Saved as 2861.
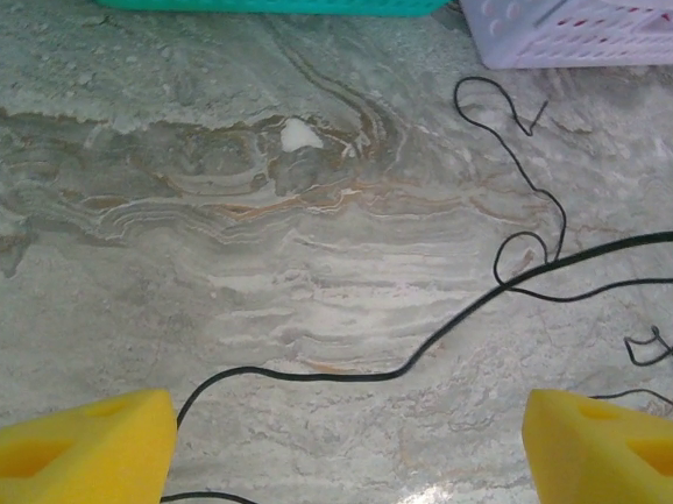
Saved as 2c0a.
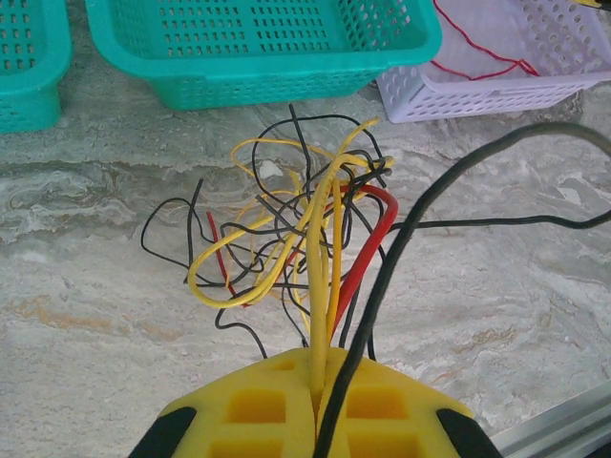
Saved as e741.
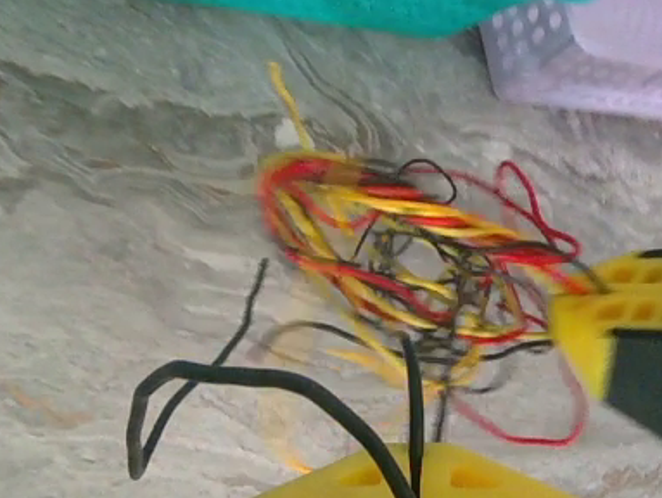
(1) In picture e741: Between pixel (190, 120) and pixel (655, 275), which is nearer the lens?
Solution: pixel (655, 275)
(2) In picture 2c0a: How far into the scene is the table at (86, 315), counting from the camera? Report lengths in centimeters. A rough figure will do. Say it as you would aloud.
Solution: twenty-eight centimetres
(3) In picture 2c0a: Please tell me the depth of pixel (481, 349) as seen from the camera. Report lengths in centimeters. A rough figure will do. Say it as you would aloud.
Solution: thirty-six centimetres
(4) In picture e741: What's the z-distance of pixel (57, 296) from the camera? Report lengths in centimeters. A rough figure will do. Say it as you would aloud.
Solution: twenty-eight centimetres
